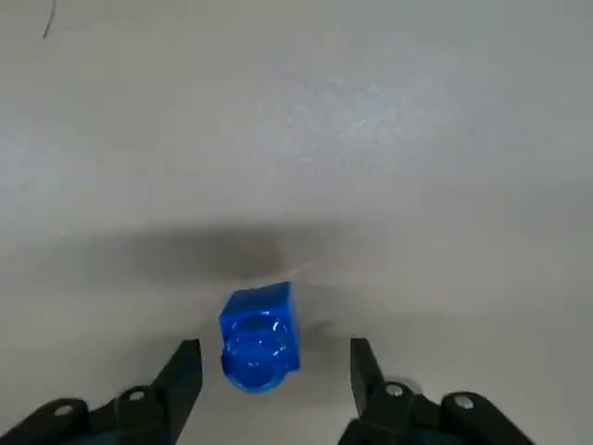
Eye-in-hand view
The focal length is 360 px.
Calculate the distance from the surface at 360,46 to the surface at 430,398.
Options: 0.287 m | 0.081 m | 0.188 m | 0.123 m
0.188 m
How far does the surface at 290,195 sit from the surface at 264,253?
Options: 0.068 m | 0.142 m | 0.293 m | 0.033 m
0.033 m
For the surface at 422,269 and the surface at 145,425, whose distance to the camera is larger?
Options: the surface at 422,269 | the surface at 145,425
the surface at 422,269
So how far away from us is the surface at 290,195 in this picture?
Options: 0.087 m | 0.183 m
0.183 m
What's the distance from my viewpoint to the surface at 485,135?
Options: 0.372 m | 0.088 m | 0.180 m | 0.042 m
0.180 m
